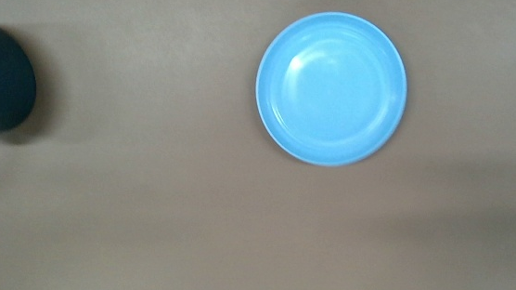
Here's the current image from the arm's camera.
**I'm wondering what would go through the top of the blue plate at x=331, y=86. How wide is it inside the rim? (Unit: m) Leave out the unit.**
0.18

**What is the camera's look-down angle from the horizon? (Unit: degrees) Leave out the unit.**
76

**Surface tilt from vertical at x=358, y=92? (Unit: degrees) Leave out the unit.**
88

